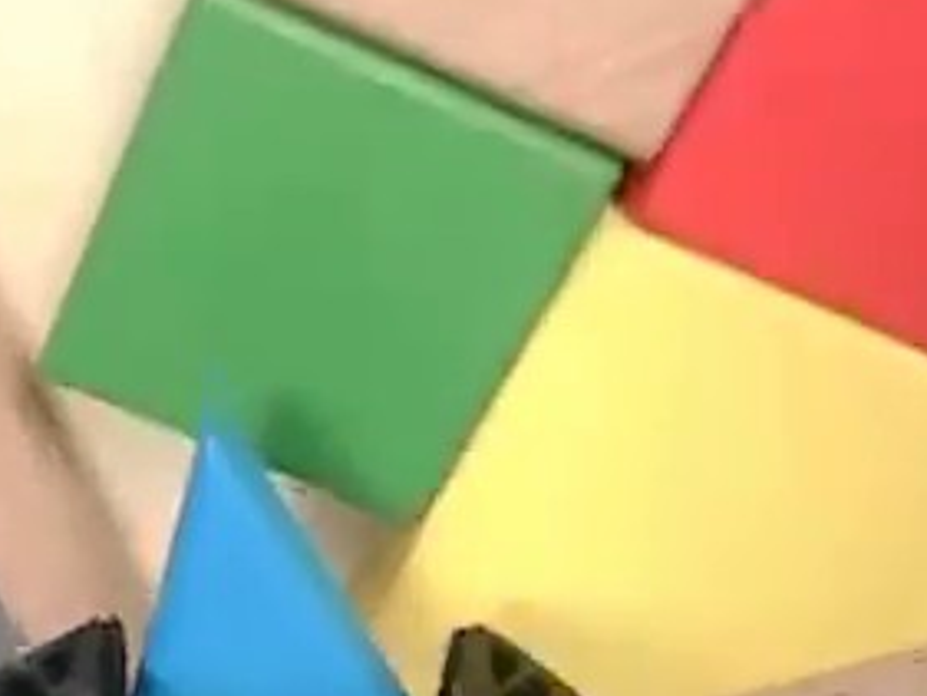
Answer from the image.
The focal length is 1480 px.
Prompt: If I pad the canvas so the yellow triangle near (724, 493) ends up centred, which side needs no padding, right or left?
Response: Left.

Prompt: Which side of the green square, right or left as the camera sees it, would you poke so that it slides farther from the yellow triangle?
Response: Right.

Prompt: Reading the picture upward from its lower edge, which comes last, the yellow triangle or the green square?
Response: The green square.

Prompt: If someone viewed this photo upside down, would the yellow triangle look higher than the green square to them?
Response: Yes.

